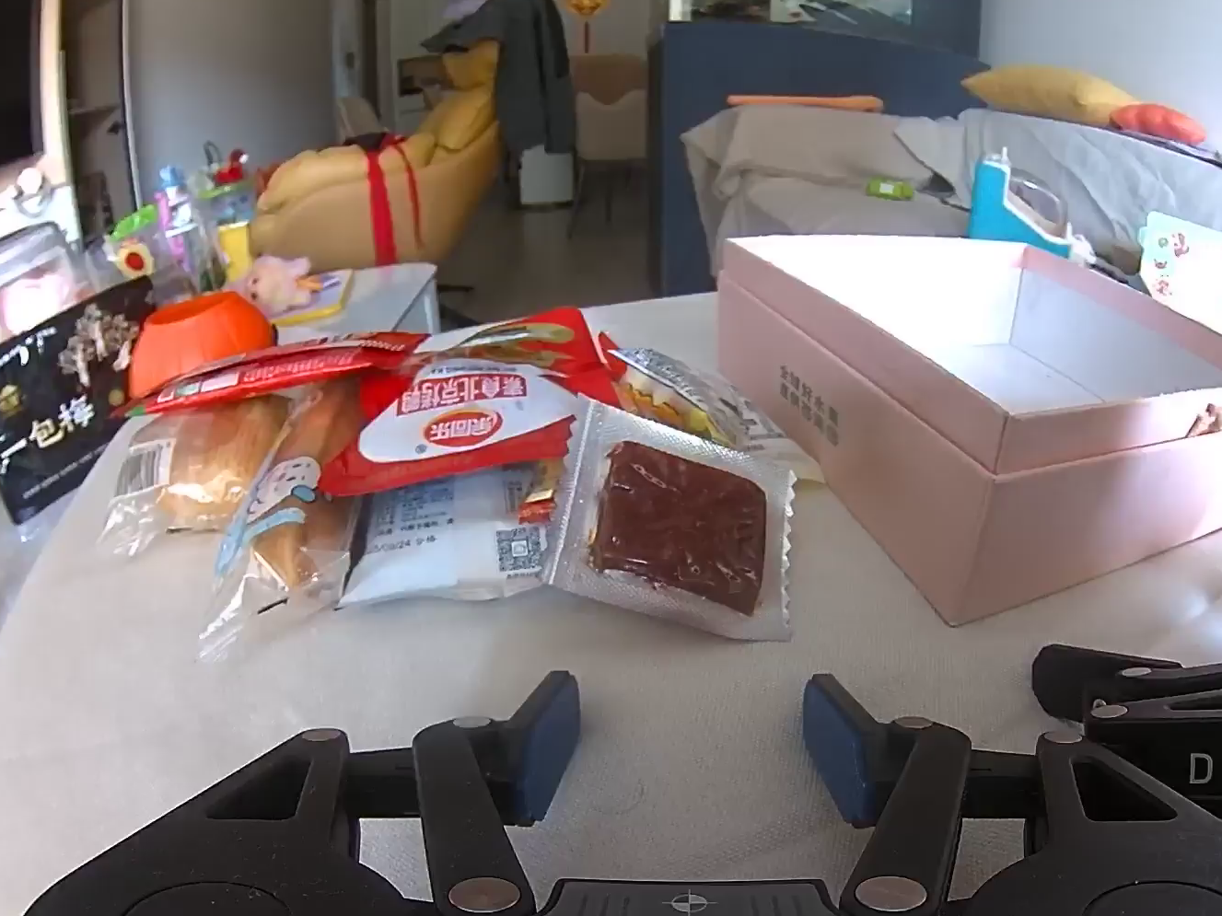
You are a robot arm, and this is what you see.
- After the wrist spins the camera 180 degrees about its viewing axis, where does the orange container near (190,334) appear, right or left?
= right
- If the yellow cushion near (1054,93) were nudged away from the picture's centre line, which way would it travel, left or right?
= right
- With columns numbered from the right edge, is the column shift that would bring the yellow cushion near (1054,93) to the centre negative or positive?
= positive
